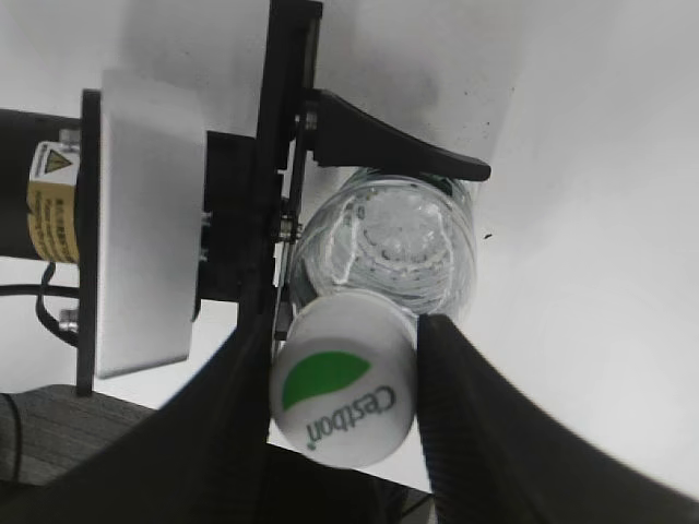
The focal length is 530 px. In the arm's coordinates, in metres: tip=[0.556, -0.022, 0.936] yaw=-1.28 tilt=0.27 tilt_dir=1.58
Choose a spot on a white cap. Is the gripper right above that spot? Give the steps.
White cap: at (344, 395)
Going straight down, the gripper lands at: (347, 354)
Error right in the image ≈ 0.003 m
Error up in the image ≈ -0.001 m
Image right, in the arm's axes = (cos(yaw), sin(yaw)) = (cos(-1.28), sin(-1.28)) = (0.287, -0.958)
Image up, in the arm's axes = (-sin(yaw), cos(yaw)) = (0.958, 0.287)
Move = error right × image right + error up × image up = 0.003 × (0.287, -0.958) + (-0.001) × (0.958, 0.287) = (0.000, -0.003) m
Goal = tip + move = (0.556, -0.022) + (0.000, -0.003) = (0.556, -0.025) m
Length of the move = √(0.000² + (-0.003)²) = 0.003 m
Lined up (within 0.02 m)? 0.003 < 0.02, so yes
